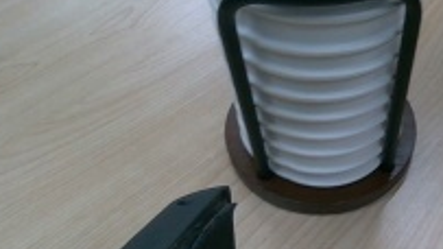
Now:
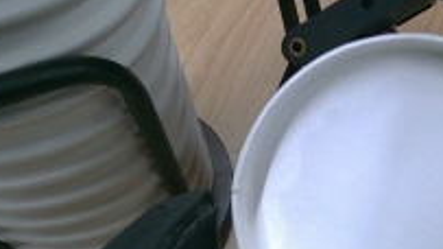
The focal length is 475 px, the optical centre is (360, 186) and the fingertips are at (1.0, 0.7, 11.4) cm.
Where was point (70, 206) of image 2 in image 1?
[324, 105]
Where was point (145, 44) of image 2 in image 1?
out of view
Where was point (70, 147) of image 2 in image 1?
[350, 53]
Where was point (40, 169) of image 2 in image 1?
[326, 65]
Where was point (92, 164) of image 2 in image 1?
[355, 72]
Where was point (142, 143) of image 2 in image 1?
[395, 63]
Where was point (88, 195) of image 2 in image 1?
[340, 99]
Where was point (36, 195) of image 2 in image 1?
[308, 88]
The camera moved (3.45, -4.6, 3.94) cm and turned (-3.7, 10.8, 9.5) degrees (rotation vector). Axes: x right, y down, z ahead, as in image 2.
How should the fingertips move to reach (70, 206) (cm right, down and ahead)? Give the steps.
Same point in image 1: (324, 105)
Lens distortion: small
Without the rotation = (324, 105) rotated by (3.7, -10.8, -9.5) degrees = (214, 85)
Disparity in x = 214 − 70 = 144 px
Pixels from centre = 214 − 360 = -146 px
Depth = (focal length × move right − pixels from centre × move ahead) ÷ disparity = (475 × 3.45 − (-146) × 3.94) ÷ 144 = (1638.75 − (-575.24)) ÷ 144 = 2213.99 ÷ 144 = 15.4 cm
Right of the camera = (x − centre x) × depth ÷ focal length = (70 − 360) × 15.4 ÷ 475 = -9.4 cm
Down from the camera = (y − centre y) × depth ÷ focal length = (206 − 186) × 15.4 ÷ 475 = 0.6 cm
Offset = (right, down, depth) − fingertips = (-9.4, 0.6, 15.4) − (1.0, 0.7, 11.4) = (-10.4, -0.1, 4.0) cm
Would the fingertips close on that exact spot? no
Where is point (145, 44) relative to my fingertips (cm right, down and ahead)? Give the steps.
Same point in image 1: out of view, so can't triangulate
Depth by eye ≈ 12.8 cm
Right of the camera = (x − centre x) × depth ÷ focal length = (145 − 360) × 12.8 ÷ 475 = -5.8 cm
Down from the camera = (y − centre y) × depth ÷ focal length = (44 − 186) × 12.8 ÷ 475 = -3.8 cm
Offset = (right, down, depth) − fingertips = (-5.8, -3.8, 12.8) − (1.0, 0.7, 11.4) = (-6.8, -4.5, 1.4) cm
Would the fingertips close on that exact spot? no
